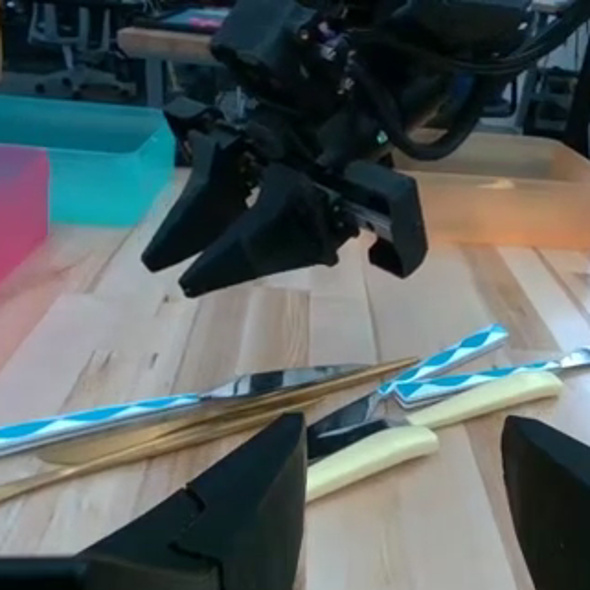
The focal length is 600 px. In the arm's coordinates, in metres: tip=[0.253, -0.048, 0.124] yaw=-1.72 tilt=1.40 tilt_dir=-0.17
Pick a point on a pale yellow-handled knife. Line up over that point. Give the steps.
Pale yellow-handled knife: pixel (464, 397)
Going straight down, the gripper lands: below the image
Error right in the image ≈ 0.068 m
Error up in the image ≈ 0.187 m
Image right, in the arm's axes = (cos(yaw), sin(yaw)) = (cos(-1.72), sin(-1.72)) = (-0.149, -0.989)
Image up, in the arm's axes = (-sin(yaw), cos(yaw)) = (0.989, -0.149)
Move = error right · image right + error up · image up = 0.068 · (-0.149, -0.989) + 0.187 · (0.989, -0.149) = (0.175, -0.095) m
Goal = tip + move = (0.253, -0.048) + (0.175, -0.095) = (0.428, -0.143) m
Distance to move = √(0.175² + (-0.095)²) = 0.199 m
Already lined up (within 0.02 m)? 0.199 ≥ 0.02, so no
